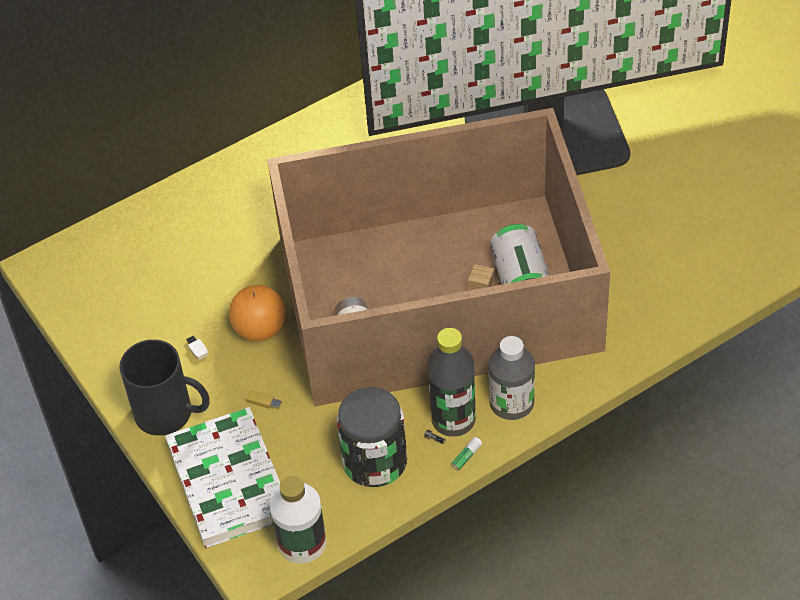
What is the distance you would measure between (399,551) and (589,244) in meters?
1.06

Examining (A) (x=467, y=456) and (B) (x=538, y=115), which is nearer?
(A) (x=467, y=456)

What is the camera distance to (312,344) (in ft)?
7.50

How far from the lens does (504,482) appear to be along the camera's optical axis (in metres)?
3.30

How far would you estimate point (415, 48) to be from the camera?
8.075 ft

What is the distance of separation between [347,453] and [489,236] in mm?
451

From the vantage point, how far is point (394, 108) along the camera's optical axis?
8.341 ft

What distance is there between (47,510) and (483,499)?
2.642 ft

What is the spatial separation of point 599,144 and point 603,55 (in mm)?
149

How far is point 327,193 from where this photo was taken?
2500mm

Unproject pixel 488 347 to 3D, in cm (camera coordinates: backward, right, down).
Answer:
(-236.3, 11.7, 6.3)

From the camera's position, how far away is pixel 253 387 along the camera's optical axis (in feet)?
7.92

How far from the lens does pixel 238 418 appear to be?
2.36 meters

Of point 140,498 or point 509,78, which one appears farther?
point 140,498

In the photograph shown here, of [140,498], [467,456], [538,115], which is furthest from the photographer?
[140,498]

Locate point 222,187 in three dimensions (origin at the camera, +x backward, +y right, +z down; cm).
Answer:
(-264.2, -26.2, -16.6)

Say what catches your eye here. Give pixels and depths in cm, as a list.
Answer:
- plug (262,400): 238.8 cm
- book (225,476): 230.3 cm

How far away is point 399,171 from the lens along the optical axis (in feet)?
8.18
